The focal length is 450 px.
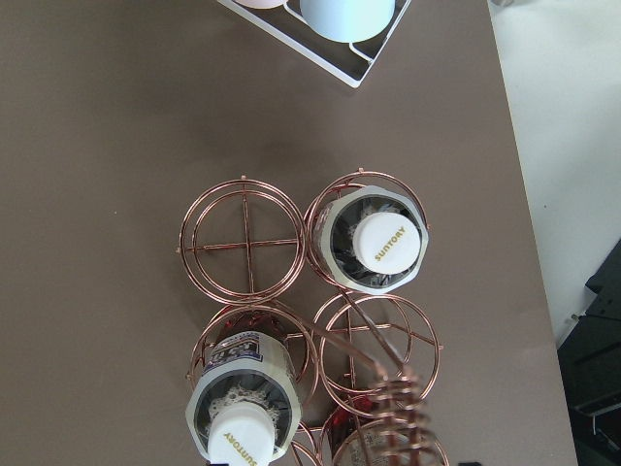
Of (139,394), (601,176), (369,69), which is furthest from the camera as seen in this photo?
(601,176)

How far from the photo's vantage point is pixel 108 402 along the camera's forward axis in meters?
0.403

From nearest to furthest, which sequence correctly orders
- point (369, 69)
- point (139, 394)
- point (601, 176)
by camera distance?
1. point (139, 394)
2. point (369, 69)
3. point (601, 176)

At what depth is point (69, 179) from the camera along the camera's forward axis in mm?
408

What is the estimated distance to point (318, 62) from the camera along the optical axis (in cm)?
43.6

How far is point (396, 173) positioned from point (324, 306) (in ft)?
0.482

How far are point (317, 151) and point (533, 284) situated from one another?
25.2 centimetres

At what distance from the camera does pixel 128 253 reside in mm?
411

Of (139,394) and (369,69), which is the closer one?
(139,394)

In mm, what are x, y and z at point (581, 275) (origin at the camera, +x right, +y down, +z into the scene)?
(338, 49, 562)

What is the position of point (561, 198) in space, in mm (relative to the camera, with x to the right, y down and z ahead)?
(314, -47, 565)

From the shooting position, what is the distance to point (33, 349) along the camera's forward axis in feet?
1.306

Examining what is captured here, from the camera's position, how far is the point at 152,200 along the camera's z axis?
0.416m

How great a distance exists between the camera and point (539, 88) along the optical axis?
57.1cm

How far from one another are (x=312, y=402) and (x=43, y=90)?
0.379m

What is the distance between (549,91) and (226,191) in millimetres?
434

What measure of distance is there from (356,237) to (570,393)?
0.380 m

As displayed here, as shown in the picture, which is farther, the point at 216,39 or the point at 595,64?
the point at 595,64

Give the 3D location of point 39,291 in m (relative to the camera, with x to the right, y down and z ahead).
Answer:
(-0.242, 0.050, 0.401)

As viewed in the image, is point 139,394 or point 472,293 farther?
point 472,293

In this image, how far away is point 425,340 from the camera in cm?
43.3

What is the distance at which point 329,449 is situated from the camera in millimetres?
420

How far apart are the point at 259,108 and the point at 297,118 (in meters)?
0.037
